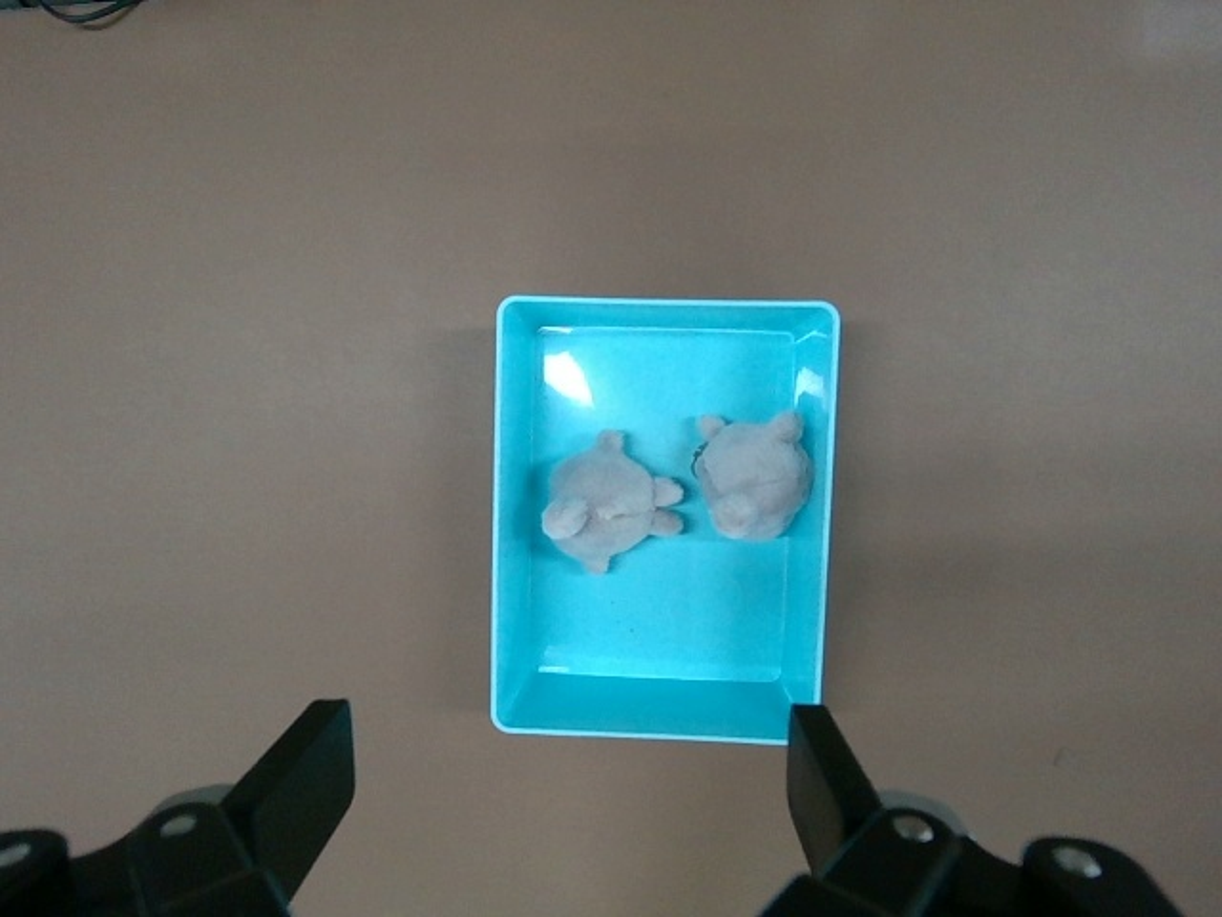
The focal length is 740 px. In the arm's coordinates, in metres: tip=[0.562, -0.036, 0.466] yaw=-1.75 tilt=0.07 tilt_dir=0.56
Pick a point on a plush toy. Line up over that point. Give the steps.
Plush toy: pixel (600, 514)
Spot straight below the gripper: (630, 526)
Error right in the picture ≈ -0.022 m
Error up in the picture ≈ 0.011 m
Picture right, in the arm's axes = (cos(yaw), sin(yaw)) = (cos(-1.75), sin(-1.75)) = (-0.178, -0.984)
Picture up, in the arm's axes = (-sin(yaw), cos(yaw)) = (0.984, -0.178)
Move = error right × picture right + error up × picture up = -0.022 × (-0.178, -0.984) + 0.011 × (0.984, -0.178) = (0.015, 0.020) m
New position = tip + move = (0.562, -0.036) + (0.015, 0.020) = (0.577, -0.016) m
Distance to move = √(0.015² + 0.020²) = 0.025 m
Lined up already (within 0.02 m)? 0.025 ≥ 0.02, so no
